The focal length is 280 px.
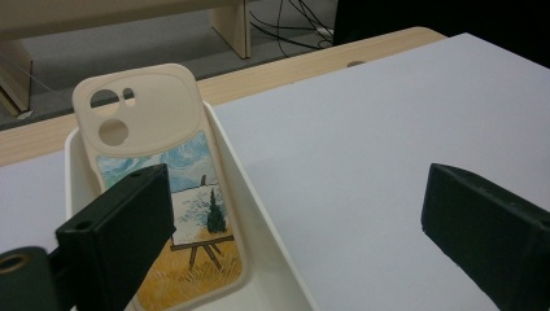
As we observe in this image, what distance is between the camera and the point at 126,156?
0.191 meters

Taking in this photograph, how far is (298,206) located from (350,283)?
0.079 meters

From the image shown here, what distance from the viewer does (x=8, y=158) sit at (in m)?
0.331

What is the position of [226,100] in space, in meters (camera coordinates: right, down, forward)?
(-0.072, -0.082, 0.418)

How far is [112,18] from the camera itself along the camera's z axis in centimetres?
135.3

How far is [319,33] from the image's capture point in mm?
1976

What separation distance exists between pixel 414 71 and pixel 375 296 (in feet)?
1.194

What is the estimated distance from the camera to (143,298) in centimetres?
18.5

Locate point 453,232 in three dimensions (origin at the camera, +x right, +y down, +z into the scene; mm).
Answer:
(52, 23, 82)

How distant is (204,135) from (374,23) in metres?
1.413

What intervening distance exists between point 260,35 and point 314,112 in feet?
5.918

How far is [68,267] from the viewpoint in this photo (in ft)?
0.192

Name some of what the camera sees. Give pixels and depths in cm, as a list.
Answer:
- phone case [195,206]: 19.8 cm

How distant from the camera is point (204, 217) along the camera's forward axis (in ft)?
0.653

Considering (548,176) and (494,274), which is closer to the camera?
(494,274)

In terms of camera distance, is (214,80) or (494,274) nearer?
(494,274)

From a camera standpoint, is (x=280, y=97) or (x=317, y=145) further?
(x=280, y=97)

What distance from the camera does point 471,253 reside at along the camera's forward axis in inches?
2.99
